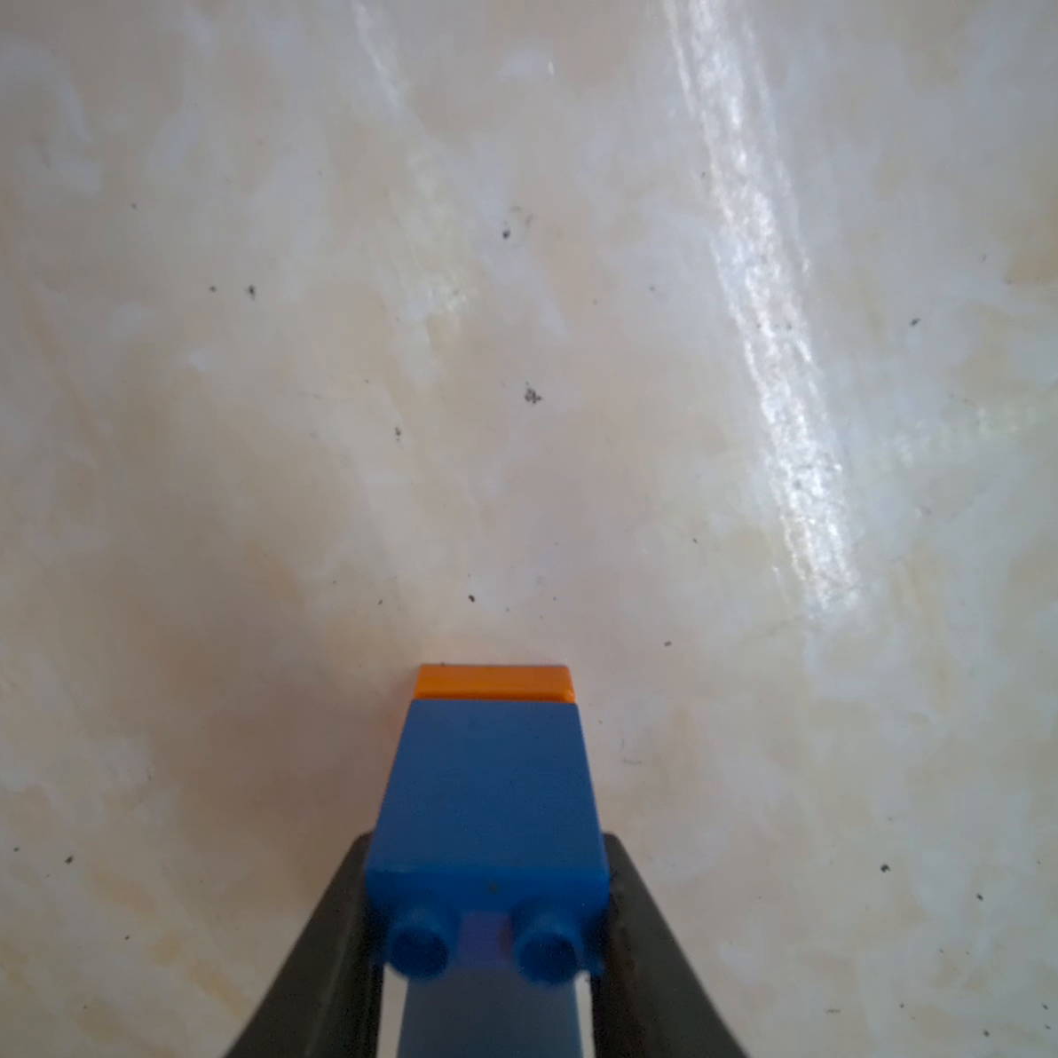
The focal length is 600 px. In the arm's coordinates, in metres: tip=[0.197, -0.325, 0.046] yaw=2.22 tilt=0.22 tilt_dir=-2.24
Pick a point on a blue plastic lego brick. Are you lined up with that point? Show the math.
Blue plastic lego brick: at (487, 863)
Spot straight below the gripper: (494, 726)
Offset right in the picture ~ 0.001 m
Offset up in the picture ~ 0.015 m (measured in the arm's xy plane; from this camera angle, the point appears below the landing spot)
Picture right, in the arm's axes = (cos(yaw), sin(yaw)) = (cos(2.22), sin(2.22)) = (-0.605, 0.797)
Picture up, in the arm's axes = (-sin(yaw), cos(yaw)) = (-0.797, -0.605)
Move = offset right * picture right + offset up * picture up = 0.001 * (-0.605, 0.797) + 0.015 * (-0.797, -0.605) = (-0.013, -0.008) m
Target = tip + move = (0.197, -0.325) + (-0.013, -0.008) = (0.184, -0.333) m
Distance to move = sqrt((-0.013)**2 + (-0.008)**2) = 0.015 m
Lined up (within 0.02 m)? 0.015 < 0.02, so yes
